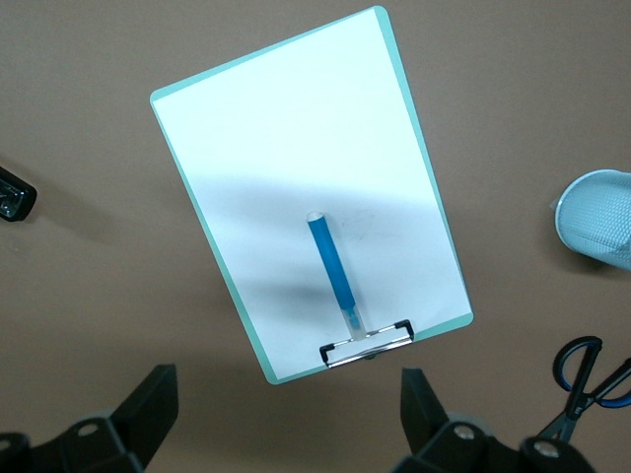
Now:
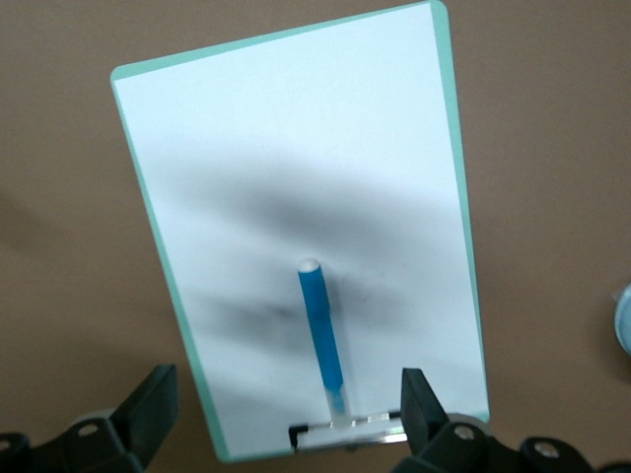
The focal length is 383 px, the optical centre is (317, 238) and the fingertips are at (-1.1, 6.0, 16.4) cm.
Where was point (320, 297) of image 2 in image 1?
[327, 238]
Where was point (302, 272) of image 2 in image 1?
[311, 221]
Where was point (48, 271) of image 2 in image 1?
[121, 255]
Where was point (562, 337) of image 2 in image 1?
[518, 243]
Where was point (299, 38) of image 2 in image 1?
[282, 50]
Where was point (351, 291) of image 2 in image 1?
[350, 232]
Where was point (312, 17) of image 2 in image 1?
[289, 32]
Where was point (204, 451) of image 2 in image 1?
[259, 378]
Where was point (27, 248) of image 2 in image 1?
[103, 239]
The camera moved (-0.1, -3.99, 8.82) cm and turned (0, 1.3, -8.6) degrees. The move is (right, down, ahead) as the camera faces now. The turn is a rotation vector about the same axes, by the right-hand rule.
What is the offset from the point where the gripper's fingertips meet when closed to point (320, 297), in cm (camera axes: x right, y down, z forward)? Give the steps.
Match in image 1: (327, 238)
Lens distortion: small
With the camera's turn undone = (327, 238) rotated by (0, -1.3, 8.6) degrees = (318, 239)
Shift in y = 239 - 297 = -58 px
Pixels from centre = 239 - 238 = 1 px
Depth = (focal length * move down - pixels from centre * move ahead) / shift = (383 * (-3.99) - 1 * 8.82) / (-58) = (-1528.17 - 8.82) / (-58) = -1536.99 / (-58) = 26.5 cm
Right of the camera = (x - centre x) * depth / focal length = (320 - 317) * 26.5 / 383 = 0.2 cm
Down from the camera = (y - centre y) * depth / focal length = (297 - 238) * 26.5 / 383 = 4.1 cm
From the fingertips = (right, down, depth) - fingertips = (0.2, 4.1, 26.5) - (-1.1, 6.0, 16.4) = (1.3, -1.9, 10.1) cm
Would the fingertips close on that exact spot? no
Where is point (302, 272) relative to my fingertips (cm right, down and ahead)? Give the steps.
Match in image 1: (311, 221)
Lens distortion: small
With the camera's turn undone = (311, 221) rotated by (0, -1.3, 8.6) degrees = (305, 220)
Shift in y = 220 - 272 = -52 px
Pixels from centre = 220 - 238 = -18 px
Depth = (focal length * move down - pixels from centre * move ahead) / shift = (383 * (-3.99) - (-18) * 8.82) / (-52) = (-1528.17 - (-158.76)) / (-52) = -1369.41 / (-52) = 26.3 cm
Right of the camera = (x - centre x) * depth / focal length = (302 - 317) * 26.3 / 383 = -1.0 cm
Down from the camera = (y - centre y) * depth / focal length = (272 - 238) * 26.3 / 383 = 2.3 cm
From the fingertips = (right, down, depth) - fingertips = (-1.0, 2.3, 26.3) - (-1.1, 6.0, 16.4) = (0.1, -3.7, 9.9) cm
Would the fingertips close on that exact spot? no
